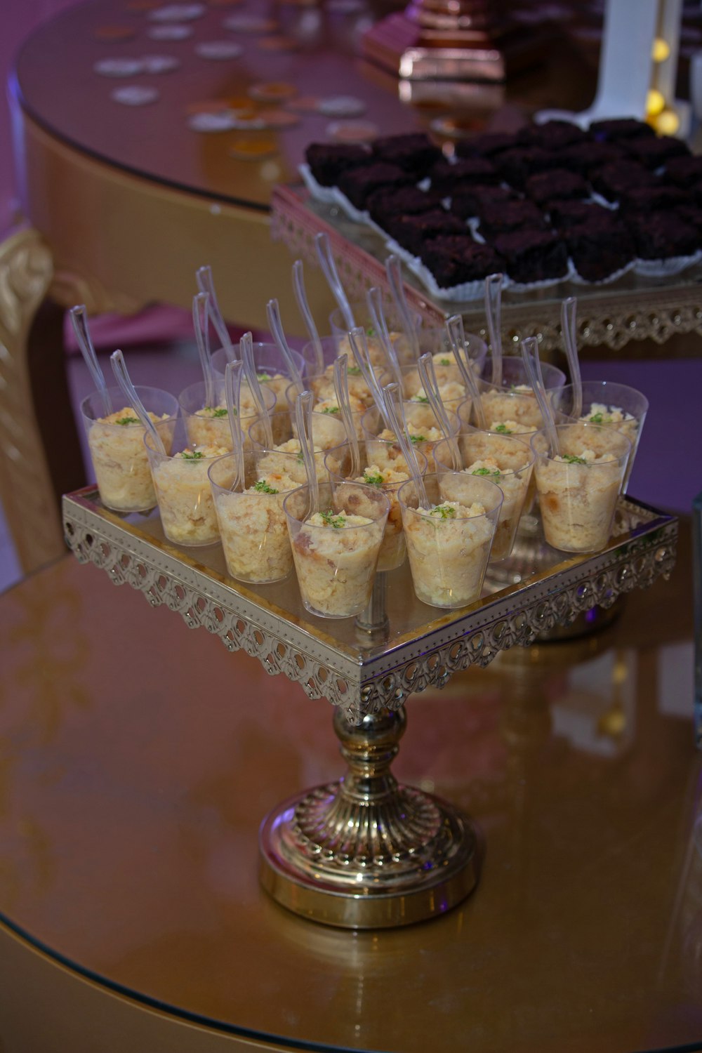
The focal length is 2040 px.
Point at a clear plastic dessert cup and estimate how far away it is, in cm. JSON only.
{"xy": [449, 536], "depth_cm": 94.7}
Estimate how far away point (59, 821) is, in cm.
116.9
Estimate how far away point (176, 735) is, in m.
1.256
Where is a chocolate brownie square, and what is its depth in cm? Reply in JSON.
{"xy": [460, 260], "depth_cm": 123.1}
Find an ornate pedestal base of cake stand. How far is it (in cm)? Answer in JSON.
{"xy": [368, 842], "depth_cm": 108.4}
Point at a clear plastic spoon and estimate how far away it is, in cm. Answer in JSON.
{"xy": [235, 418], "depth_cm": 100.4}
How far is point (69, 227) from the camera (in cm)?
164.8
